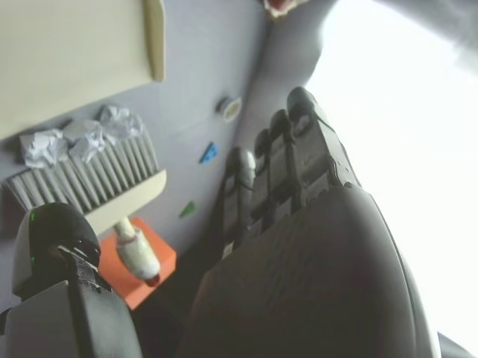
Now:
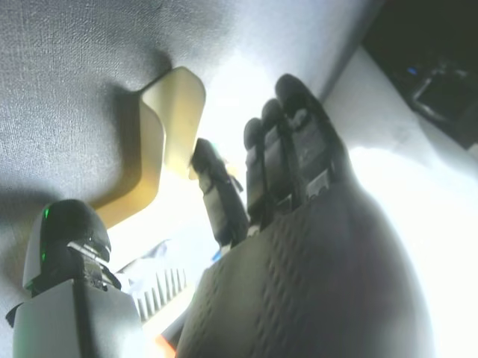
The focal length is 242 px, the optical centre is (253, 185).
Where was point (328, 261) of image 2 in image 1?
on the gripper
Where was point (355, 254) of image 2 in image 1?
on the gripper
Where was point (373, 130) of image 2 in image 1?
out of view
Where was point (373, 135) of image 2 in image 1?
out of view
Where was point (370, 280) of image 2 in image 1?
on the gripper
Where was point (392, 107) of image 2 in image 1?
out of view
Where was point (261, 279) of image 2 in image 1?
moved
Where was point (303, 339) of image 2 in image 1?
on the gripper
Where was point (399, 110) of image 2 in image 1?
out of view
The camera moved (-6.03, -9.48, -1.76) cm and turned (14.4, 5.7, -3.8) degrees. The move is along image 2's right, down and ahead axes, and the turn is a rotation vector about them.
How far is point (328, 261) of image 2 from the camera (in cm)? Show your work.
Same point in image 1: it moves with the camera, so can't triangulate
Depth by eye ≈ 6.0 cm
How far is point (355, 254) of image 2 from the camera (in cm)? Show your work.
Same point in image 1: it moves with the camera, so can't triangulate
Depth by eye ≈ 5.8 cm
